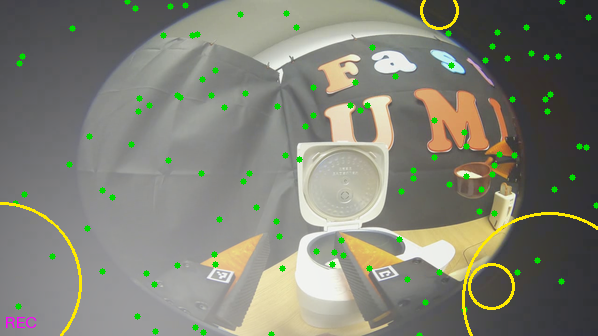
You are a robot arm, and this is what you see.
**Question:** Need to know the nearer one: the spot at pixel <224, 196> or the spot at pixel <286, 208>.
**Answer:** the spot at pixel <224, 196>

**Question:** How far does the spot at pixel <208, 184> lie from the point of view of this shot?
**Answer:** about 53.4 cm

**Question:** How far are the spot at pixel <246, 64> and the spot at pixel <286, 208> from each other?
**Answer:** about 116.6 cm

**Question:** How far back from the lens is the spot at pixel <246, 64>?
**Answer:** about 78.2 cm

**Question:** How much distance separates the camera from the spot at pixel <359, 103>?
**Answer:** about 61.4 cm

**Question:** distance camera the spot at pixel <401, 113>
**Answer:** about 48.1 cm

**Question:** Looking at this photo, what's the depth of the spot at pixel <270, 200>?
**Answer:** about 77.5 cm

